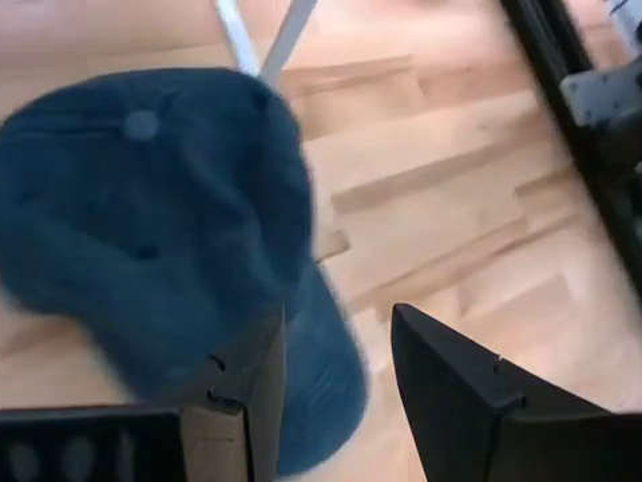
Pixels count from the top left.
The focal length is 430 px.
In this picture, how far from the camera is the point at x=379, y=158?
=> 33.0 cm.
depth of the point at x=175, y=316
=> 21.9 cm.
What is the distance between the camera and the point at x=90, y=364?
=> 21.9 cm.
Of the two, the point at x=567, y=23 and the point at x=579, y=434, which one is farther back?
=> The point at x=567, y=23.
